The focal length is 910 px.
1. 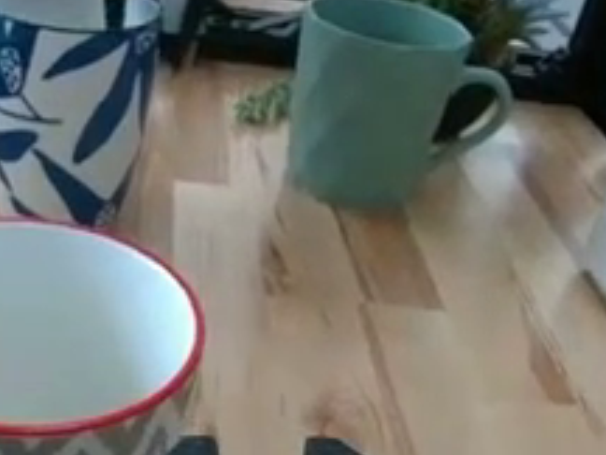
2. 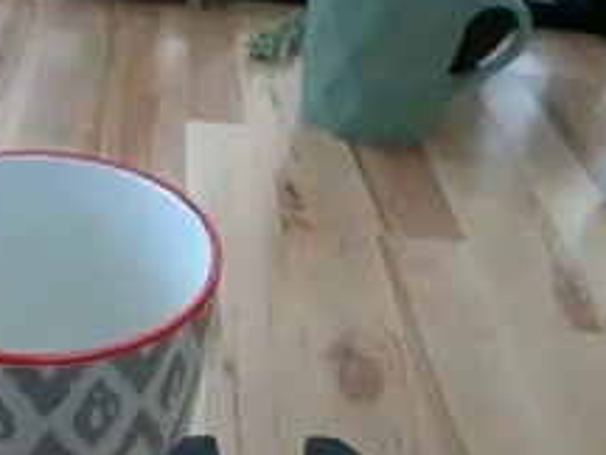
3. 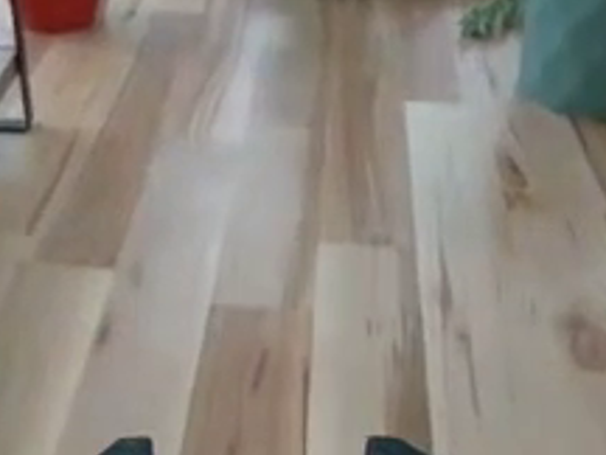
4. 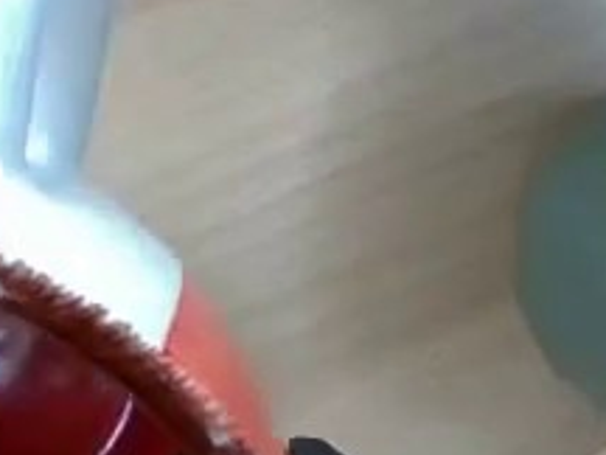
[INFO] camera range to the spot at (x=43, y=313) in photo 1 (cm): 23.7
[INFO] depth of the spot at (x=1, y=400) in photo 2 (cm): 17.2
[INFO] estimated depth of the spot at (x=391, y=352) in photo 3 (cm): 36.0
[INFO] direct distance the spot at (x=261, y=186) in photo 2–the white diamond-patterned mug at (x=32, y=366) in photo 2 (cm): 29.1
